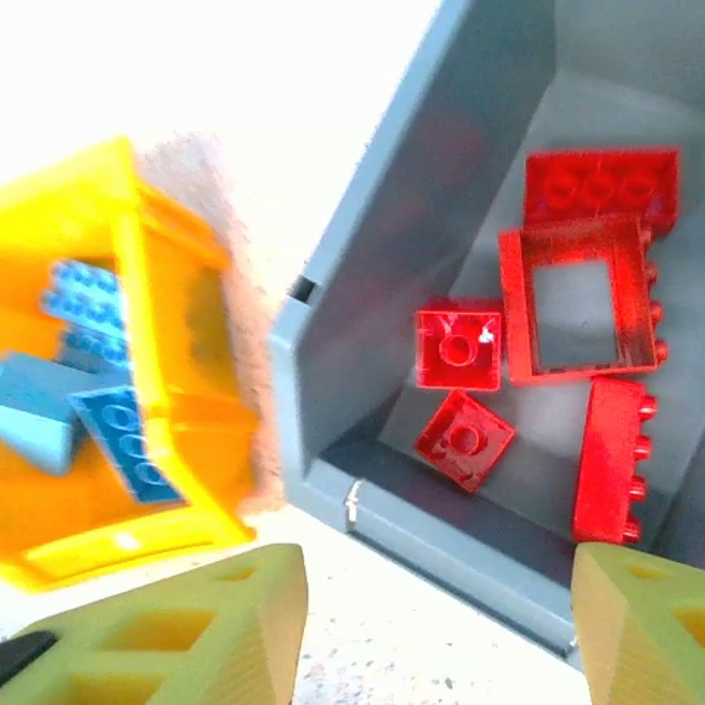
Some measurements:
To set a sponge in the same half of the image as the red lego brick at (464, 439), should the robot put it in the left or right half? Right
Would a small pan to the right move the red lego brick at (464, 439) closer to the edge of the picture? No
